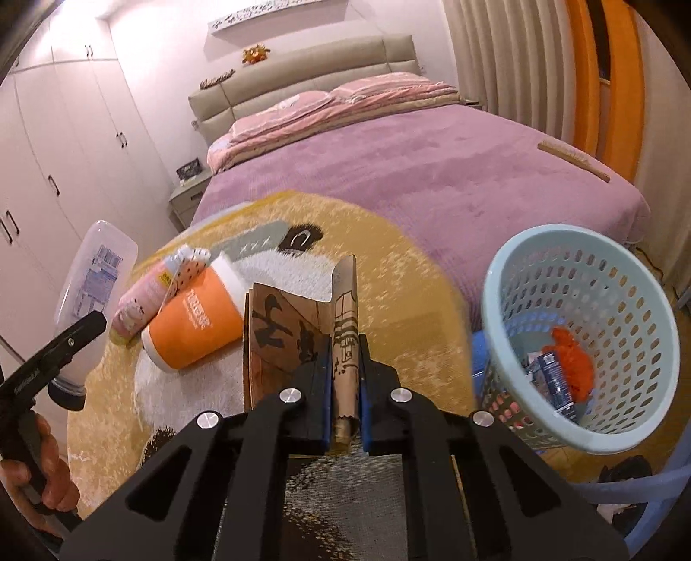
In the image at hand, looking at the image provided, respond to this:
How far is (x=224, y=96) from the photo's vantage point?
155.2 centimetres

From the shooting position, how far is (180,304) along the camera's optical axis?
212 millimetres

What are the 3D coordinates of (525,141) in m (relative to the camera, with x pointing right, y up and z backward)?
(0.783, 0.608, -0.845)

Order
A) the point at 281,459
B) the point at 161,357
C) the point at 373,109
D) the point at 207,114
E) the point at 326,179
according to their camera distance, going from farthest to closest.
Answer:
1. the point at 207,114
2. the point at 373,109
3. the point at 326,179
4. the point at 161,357
5. the point at 281,459

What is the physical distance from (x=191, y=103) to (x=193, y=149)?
1.566ft

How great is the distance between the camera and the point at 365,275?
0.24 meters

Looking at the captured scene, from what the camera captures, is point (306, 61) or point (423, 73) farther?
point (423, 73)

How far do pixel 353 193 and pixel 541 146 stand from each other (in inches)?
32.66

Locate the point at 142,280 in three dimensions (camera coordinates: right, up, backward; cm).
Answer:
(-26.1, 0.0, -26.8)

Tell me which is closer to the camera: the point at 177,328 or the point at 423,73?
the point at 177,328

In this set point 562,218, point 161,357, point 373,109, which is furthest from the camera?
point 373,109

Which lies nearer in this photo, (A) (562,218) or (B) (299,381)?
(B) (299,381)

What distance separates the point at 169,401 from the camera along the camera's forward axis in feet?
0.66

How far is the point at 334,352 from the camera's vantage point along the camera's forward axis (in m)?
0.10

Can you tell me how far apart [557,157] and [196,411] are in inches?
49.22

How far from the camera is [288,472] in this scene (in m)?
0.14

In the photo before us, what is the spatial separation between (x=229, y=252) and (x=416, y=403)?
0.32m

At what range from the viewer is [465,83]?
1.86 metres

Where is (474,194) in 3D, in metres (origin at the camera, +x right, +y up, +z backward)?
(0.345, 0.230, -0.630)

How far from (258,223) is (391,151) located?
791mm

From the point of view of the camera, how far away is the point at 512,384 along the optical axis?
16.0cm

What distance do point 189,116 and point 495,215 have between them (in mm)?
2436

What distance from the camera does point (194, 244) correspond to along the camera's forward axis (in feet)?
1.24
